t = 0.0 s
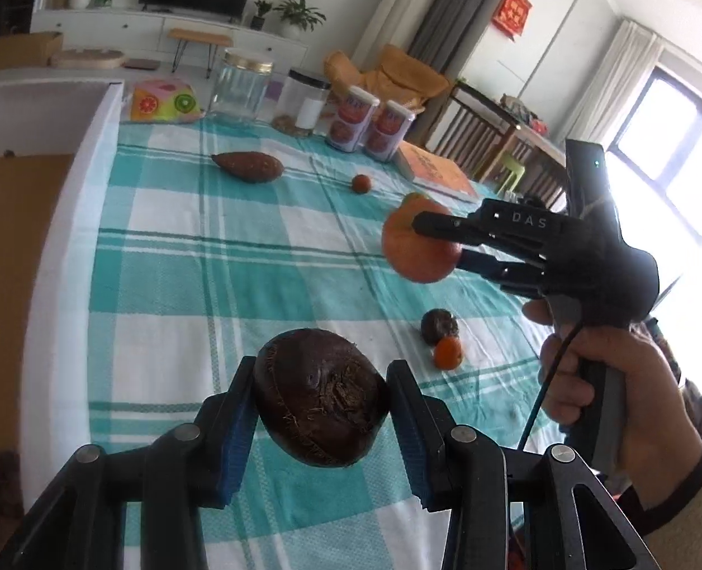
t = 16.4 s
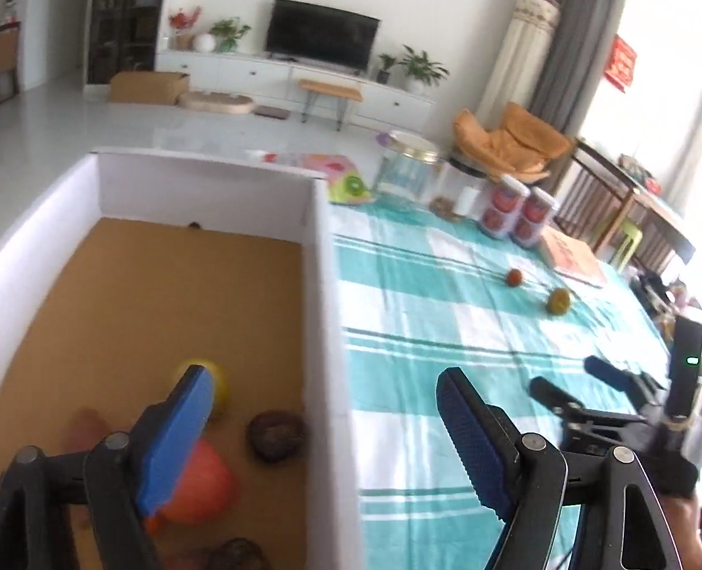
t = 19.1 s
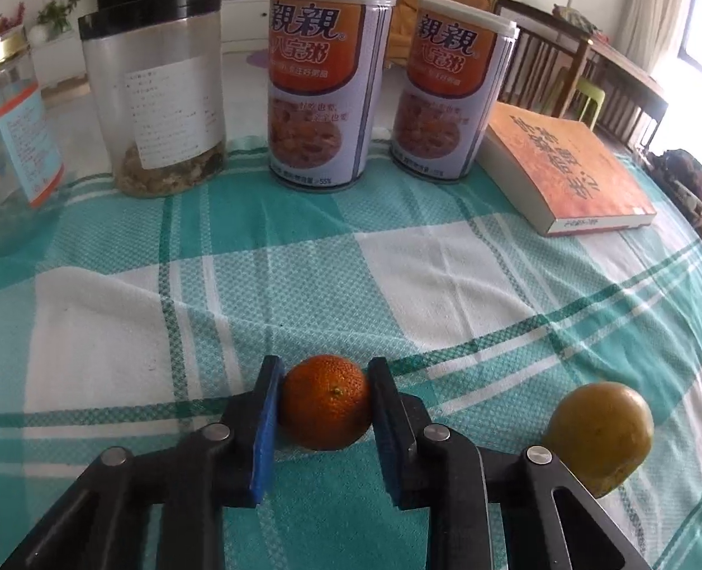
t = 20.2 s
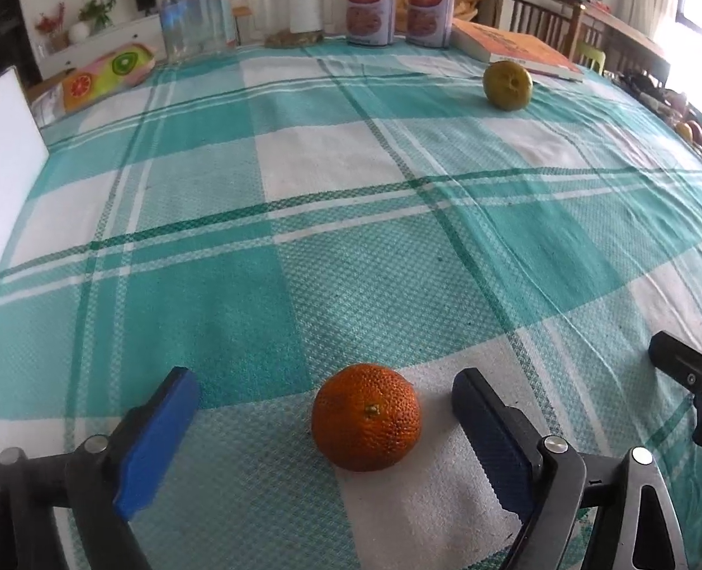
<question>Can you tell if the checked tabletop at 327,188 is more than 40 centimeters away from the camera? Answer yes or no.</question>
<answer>No.</answer>
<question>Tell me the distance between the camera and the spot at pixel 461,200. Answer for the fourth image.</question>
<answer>17.6 centimeters.</answer>
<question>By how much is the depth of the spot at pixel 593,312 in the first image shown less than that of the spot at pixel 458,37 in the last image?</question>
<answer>21.0 centimeters.</answer>
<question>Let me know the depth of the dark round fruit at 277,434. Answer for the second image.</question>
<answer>23.1 centimeters.</answer>
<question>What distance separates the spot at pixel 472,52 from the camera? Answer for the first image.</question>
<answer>205.9 centimeters.</answer>
